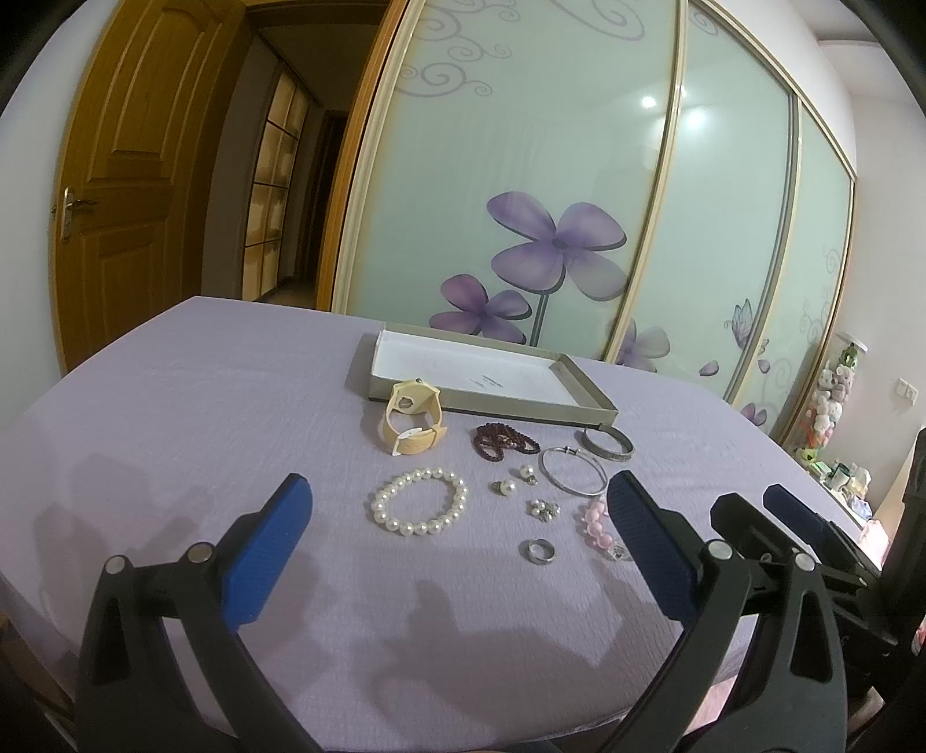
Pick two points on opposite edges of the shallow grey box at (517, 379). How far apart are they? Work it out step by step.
Real size ~ 30.7 cm
Endpoints: (372, 359), (602, 392)
Size in the image = sqrt((602 - 372)**2 + (392 - 359)**2) = 232 px
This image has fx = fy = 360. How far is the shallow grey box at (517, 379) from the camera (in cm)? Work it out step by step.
Depth = focal length * real size / size in the image = 360 * 30.7 / 232 = 47.6 cm
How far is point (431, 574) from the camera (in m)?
0.19
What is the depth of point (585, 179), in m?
0.82
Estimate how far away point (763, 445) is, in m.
0.50
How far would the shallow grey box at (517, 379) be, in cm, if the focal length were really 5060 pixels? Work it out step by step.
Depth = focal length * real size / size in the image = 5060 * 30.7 / 232 = 669.6 cm
